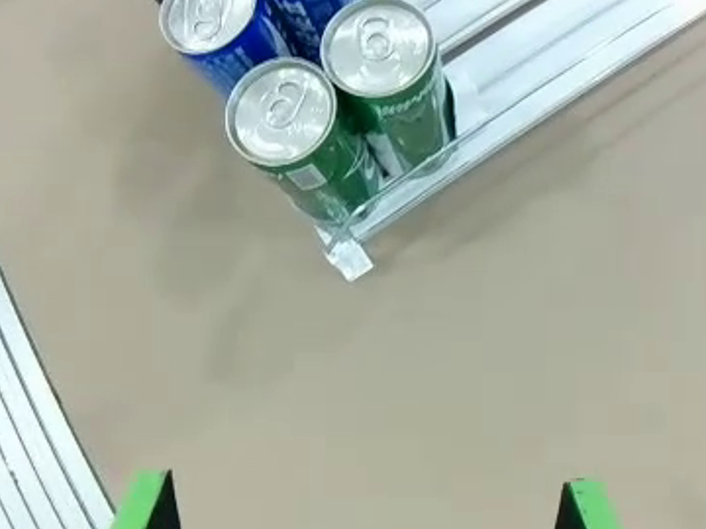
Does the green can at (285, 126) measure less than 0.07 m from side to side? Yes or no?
yes
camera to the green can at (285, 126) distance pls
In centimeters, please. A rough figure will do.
Looks like 31 cm.
